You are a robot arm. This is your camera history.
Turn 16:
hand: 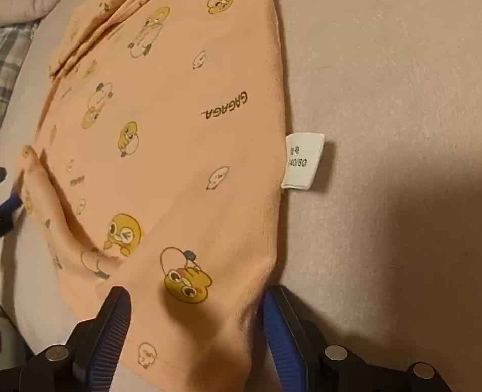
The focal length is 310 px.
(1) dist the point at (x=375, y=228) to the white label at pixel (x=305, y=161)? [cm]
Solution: approximately 3.3 centimetres
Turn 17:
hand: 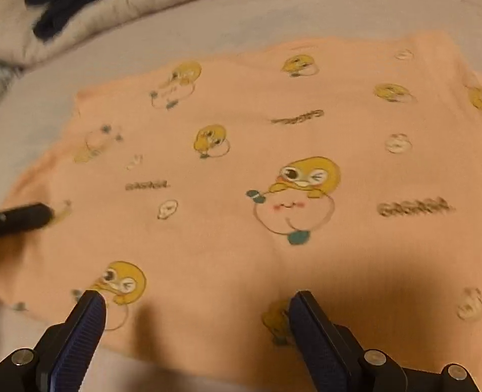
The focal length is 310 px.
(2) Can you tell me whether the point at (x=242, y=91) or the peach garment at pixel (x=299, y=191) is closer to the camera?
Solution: the peach garment at pixel (x=299, y=191)
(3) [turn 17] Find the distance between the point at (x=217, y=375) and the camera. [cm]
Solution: approximately 11.1 centimetres
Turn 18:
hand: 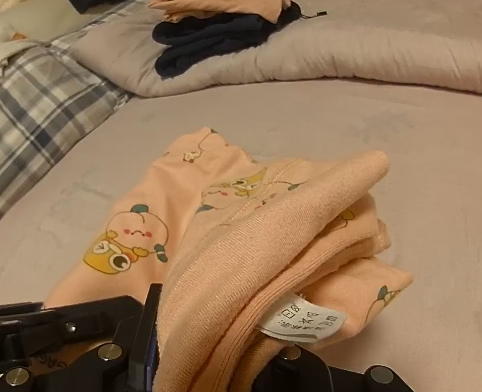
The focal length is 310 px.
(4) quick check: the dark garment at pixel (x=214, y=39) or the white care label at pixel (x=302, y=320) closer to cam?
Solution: the white care label
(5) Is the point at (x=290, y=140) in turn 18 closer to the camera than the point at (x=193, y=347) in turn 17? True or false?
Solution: false
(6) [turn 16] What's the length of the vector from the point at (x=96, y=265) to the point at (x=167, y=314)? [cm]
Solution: approximately 6.6 centimetres
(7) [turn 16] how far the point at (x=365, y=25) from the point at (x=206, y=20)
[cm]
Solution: approximately 9.2 centimetres
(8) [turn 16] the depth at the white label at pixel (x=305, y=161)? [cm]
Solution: approximately 10.7 centimetres
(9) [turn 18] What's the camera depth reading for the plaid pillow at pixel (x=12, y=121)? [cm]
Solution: approximately 50.0 centimetres
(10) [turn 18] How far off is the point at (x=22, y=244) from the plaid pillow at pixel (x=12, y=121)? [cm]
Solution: approximately 28.7 centimetres
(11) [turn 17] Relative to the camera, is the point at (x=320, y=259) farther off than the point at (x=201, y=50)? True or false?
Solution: false
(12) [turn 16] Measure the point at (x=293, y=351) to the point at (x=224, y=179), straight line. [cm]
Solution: approximately 7.2 centimetres
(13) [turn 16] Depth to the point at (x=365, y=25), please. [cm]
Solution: approximately 10.8 centimetres
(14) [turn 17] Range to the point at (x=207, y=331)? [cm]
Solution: approximately 12.0 centimetres
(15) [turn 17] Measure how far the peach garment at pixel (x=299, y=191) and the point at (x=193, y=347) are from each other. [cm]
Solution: approximately 8.1 centimetres
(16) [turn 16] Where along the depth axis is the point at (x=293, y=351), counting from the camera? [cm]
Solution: approximately 7.5 centimetres
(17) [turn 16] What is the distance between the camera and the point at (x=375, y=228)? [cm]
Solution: approximately 9.2 centimetres
